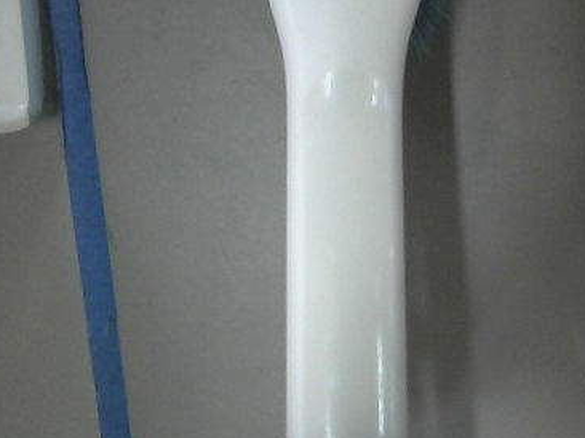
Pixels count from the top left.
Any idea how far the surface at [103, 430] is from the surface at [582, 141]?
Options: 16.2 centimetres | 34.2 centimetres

16.2 centimetres

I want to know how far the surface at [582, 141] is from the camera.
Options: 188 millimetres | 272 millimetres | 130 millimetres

188 millimetres

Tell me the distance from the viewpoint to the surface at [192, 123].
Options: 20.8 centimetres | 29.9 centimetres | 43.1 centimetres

20.8 centimetres

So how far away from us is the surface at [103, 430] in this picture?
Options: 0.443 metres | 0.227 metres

0.227 metres

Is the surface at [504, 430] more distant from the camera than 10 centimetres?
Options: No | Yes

Yes

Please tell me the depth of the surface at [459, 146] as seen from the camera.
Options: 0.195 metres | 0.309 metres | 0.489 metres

0.195 metres

